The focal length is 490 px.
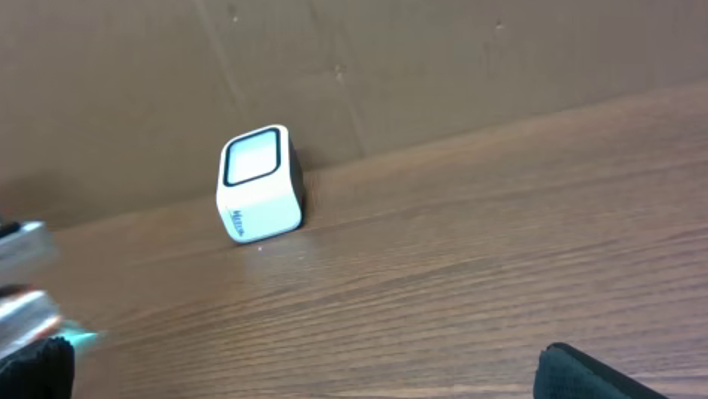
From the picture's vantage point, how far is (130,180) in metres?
0.747

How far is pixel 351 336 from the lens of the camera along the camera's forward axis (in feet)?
1.210

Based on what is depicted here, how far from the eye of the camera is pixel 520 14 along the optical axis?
53.2cm

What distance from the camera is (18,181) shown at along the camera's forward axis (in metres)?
0.794

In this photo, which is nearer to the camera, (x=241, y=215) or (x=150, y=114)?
(x=241, y=215)

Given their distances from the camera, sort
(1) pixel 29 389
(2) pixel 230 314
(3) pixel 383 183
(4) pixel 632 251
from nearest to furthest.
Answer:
(1) pixel 29 389 → (4) pixel 632 251 → (2) pixel 230 314 → (3) pixel 383 183

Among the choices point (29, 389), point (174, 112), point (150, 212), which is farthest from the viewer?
point (150, 212)

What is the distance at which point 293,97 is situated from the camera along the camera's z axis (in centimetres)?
62.6

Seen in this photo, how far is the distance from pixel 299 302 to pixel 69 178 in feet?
1.856

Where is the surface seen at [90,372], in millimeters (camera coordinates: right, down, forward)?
(-242, 160, 426)

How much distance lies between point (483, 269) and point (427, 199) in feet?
0.437

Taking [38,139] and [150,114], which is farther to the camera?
[38,139]

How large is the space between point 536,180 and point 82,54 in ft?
1.995

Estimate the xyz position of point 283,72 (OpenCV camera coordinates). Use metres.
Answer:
(-0.091, -0.162, 0.610)

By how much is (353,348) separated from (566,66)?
39.9cm

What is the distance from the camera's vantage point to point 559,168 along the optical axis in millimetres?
479

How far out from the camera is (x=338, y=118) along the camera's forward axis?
631 mm

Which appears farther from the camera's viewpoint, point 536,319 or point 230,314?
point 230,314

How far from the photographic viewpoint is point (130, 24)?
609 millimetres

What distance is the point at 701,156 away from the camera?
16.82 inches

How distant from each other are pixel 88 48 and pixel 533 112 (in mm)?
592

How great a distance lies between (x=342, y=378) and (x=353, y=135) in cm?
36.8

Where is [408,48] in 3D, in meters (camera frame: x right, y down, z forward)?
(0.062, -0.176, 0.570)
